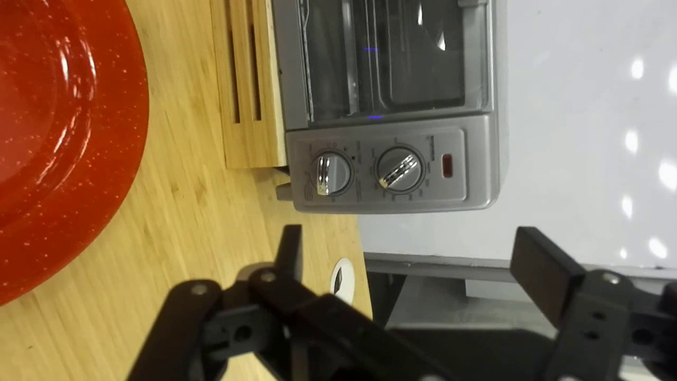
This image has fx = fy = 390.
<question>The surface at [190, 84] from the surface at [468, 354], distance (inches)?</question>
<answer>12.9 in.</answer>
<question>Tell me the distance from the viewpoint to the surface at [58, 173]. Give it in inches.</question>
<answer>9.4 in.</answer>
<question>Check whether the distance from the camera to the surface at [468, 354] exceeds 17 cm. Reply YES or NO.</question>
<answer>NO.</answer>
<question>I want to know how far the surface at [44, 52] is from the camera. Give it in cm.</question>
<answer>23.5 cm.</answer>
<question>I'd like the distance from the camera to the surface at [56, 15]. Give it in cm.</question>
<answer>23.7 cm.</answer>
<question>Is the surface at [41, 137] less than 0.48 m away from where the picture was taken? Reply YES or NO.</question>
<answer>YES.</answer>
